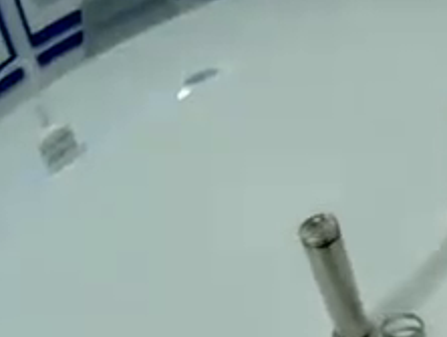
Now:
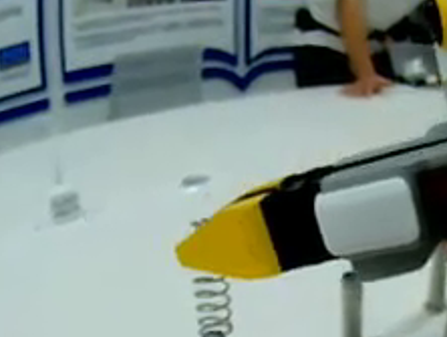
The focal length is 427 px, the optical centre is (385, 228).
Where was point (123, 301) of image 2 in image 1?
[154, 227]
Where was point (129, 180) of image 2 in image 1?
[126, 100]
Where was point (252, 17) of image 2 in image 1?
out of view
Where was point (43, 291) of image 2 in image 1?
[54, 249]
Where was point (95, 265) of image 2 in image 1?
[109, 197]
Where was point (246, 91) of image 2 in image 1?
out of view
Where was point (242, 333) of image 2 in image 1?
hidden
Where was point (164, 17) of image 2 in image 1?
out of view
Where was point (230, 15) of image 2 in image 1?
out of view
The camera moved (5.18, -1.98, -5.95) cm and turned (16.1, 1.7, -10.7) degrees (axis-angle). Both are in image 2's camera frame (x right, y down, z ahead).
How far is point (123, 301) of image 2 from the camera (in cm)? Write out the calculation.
In image 1: (154, 227)
Lens distortion: too large to triangulate
Depth ≈ 27.9 cm
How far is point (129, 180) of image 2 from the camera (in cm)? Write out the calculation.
In image 1: (126, 100)
Lens distortion: too large to triangulate
Depth ≈ 50.6 cm
